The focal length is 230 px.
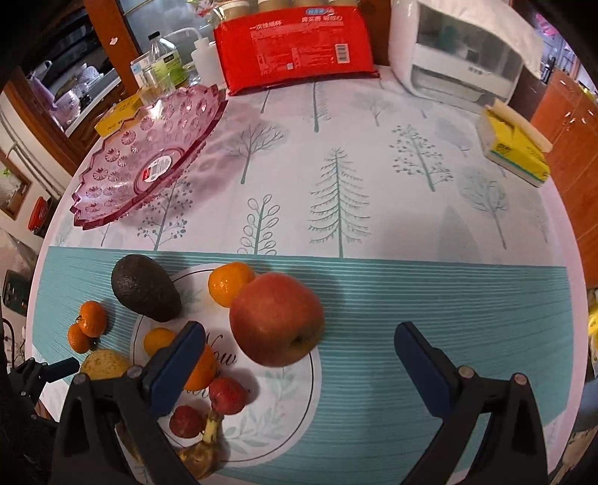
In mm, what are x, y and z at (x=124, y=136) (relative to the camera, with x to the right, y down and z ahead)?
(-298, -204, 262)

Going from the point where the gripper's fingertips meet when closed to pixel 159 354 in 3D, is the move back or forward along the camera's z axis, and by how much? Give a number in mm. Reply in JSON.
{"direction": "back", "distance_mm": 51}

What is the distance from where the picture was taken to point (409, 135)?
0.869 feet

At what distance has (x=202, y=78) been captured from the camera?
1.195ft

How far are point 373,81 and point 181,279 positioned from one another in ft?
1.55

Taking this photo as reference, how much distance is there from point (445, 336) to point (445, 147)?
257 mm

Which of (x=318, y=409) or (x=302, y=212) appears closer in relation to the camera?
(x=318, y=409)

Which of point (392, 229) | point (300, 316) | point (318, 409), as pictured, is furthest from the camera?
point (392, 229)

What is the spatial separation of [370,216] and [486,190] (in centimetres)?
18.7

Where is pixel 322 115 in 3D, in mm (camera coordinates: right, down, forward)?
(33, -209, 292)

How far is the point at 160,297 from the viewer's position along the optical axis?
17.3 centimetres

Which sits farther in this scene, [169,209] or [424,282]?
[169,209]

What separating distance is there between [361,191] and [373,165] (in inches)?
1.77

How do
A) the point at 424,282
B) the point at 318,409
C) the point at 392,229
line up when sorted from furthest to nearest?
the point at 392,229 > the point at 424,282 > the point at 318,409

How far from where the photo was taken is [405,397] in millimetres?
153

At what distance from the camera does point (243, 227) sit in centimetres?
22.8

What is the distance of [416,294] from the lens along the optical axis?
7.35 inches

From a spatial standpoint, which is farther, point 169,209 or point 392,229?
point 169,209

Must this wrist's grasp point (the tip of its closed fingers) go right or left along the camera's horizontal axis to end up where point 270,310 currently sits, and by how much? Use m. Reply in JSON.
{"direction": "left", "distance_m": 0.019}

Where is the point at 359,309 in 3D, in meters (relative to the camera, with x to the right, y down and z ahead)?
(0.051, 0.045, 0.188)

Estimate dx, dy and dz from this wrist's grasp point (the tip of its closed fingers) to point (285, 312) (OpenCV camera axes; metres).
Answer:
(-0.010, -0.002, 0.007)

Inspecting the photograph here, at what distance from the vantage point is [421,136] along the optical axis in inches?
10.37

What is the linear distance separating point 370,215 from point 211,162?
0.703 ft

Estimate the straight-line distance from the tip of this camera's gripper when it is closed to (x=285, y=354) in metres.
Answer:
0.03

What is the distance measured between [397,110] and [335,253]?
276 millimetres

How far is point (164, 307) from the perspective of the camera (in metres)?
0.17

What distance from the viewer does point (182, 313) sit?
199 mm
